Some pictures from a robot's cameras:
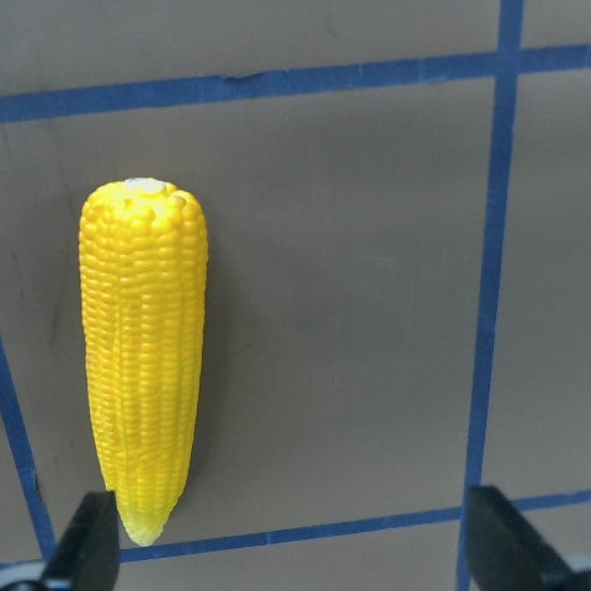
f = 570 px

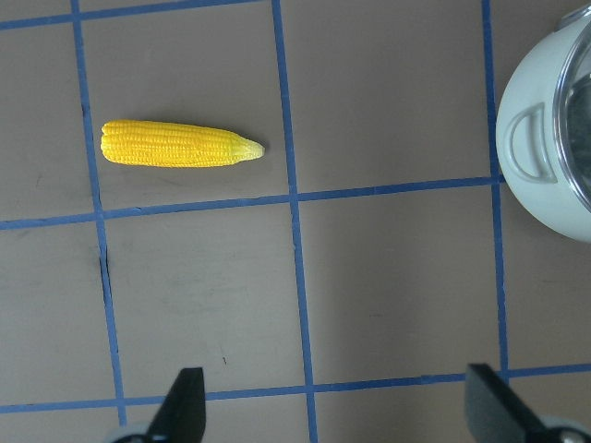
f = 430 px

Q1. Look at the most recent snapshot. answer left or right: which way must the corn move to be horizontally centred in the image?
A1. Right.

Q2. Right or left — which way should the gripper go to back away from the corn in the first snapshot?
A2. Right.

